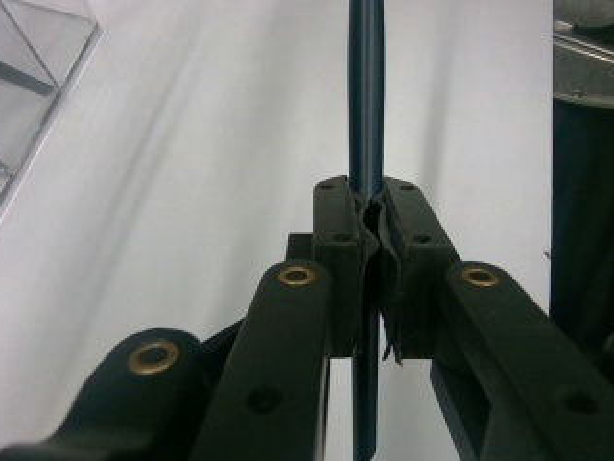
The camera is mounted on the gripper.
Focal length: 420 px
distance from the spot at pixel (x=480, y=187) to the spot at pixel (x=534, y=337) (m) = 0.15
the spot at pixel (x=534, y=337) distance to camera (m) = 0.04
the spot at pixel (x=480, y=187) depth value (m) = 0.18
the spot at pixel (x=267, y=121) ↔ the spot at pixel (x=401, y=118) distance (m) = 0.06
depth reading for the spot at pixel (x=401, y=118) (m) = 0.19
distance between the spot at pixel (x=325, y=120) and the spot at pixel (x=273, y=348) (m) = 0.16
